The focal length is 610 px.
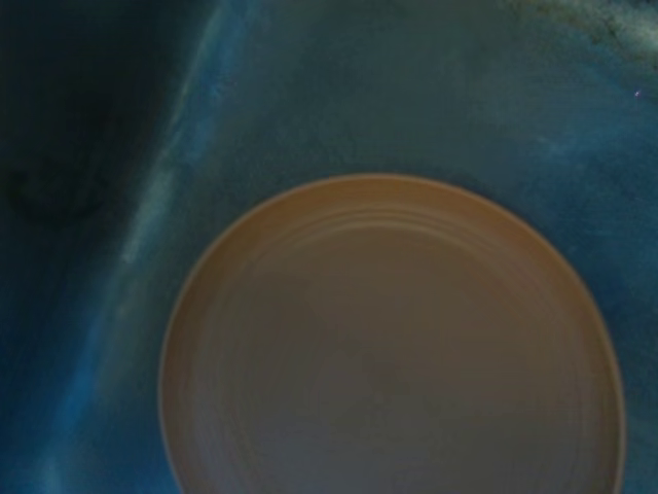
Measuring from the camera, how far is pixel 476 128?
270 mm

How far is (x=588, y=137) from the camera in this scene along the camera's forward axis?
0.258 meters

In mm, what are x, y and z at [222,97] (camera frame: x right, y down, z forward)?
(-56, -75, 302)

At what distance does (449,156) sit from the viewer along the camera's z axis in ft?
0.897

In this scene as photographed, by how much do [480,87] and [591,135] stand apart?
5.0cm

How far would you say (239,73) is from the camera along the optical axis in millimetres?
299

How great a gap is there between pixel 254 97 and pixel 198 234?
0.240ft

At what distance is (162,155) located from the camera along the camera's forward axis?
0.312 meters

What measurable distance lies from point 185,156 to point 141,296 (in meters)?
0.076

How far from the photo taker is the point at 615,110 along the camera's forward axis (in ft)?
0.838

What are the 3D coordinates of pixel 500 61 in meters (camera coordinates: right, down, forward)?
(0.070, -0.081, 0.266)

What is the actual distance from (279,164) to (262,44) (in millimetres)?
57

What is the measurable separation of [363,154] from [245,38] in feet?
0.266

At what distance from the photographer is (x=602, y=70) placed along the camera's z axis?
255mm

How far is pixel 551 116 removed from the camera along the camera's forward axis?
10.30 inches

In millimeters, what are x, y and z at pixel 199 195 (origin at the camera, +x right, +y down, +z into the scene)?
(-69, -28, 309)

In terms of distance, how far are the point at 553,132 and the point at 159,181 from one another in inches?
7.46

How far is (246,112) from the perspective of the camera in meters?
0.299
